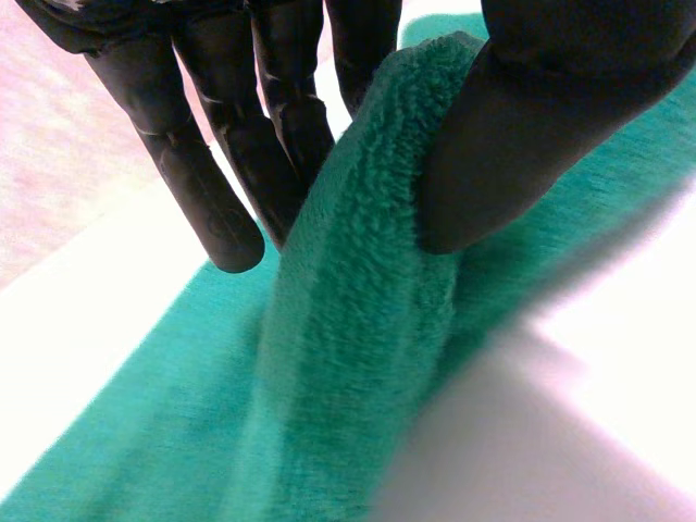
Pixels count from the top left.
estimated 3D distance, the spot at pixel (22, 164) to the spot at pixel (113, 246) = 18.9 cm
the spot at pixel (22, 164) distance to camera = 55.1 cm
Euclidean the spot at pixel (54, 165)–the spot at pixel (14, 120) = 6.6 cm
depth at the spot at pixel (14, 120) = 53.4 cm
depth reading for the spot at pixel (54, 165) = 56.8 cm
